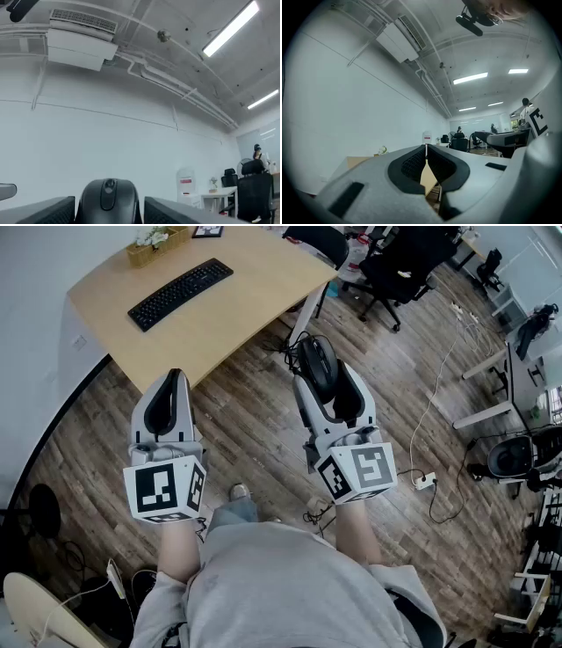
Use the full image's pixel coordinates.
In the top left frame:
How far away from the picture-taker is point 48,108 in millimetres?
1241

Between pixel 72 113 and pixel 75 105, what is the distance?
0.503 ft

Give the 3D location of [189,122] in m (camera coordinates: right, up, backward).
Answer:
(1.242, -0.235, -2.904)

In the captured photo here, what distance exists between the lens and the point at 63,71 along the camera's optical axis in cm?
172.7

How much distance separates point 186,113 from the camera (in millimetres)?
3034

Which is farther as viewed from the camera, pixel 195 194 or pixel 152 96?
pixel 152 96

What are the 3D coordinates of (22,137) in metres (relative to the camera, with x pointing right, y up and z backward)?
(-1.333, -0.216, -0.865)

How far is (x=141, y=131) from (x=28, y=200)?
182.5cm

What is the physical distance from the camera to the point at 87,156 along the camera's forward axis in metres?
1.20

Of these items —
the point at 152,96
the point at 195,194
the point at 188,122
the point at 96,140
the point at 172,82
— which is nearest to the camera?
the point at 96,140

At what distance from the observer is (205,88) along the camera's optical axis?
341.6cm

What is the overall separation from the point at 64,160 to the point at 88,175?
0.34 meters

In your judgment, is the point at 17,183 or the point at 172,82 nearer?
the point at 17,183

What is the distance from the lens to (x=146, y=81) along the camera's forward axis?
280.5cm

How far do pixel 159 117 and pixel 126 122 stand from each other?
78.6cm

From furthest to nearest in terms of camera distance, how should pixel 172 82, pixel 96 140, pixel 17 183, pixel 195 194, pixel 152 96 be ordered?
pixel 152 96 > pixel 172 82 > pixel 195 194 > pixel 96 140 > pixel 17 183

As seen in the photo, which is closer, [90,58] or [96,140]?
[96,140]

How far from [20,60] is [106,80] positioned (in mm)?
1667

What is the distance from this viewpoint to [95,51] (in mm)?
1583

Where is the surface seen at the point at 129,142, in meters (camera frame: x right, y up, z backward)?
(-0.150, -0.444, -1.635)

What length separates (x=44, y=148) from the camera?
3.124 ft

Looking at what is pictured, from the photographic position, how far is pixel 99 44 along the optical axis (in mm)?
1510

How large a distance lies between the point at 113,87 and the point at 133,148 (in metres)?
1.17
